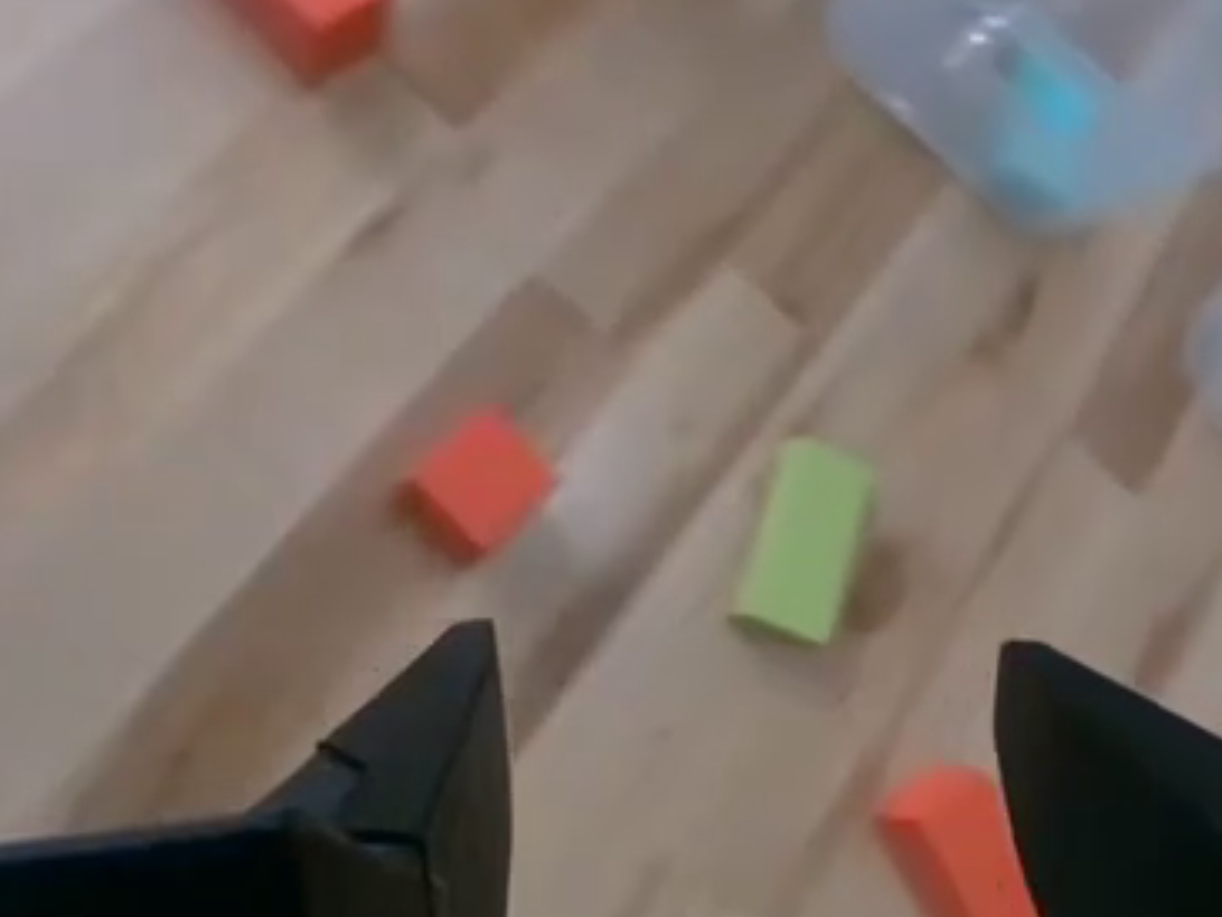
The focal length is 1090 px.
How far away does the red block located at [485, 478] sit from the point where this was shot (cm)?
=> The camera is 29.1 centimeters from the red block located at [485, 478].
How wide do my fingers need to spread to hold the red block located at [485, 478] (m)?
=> It measures about 0.034 meters.
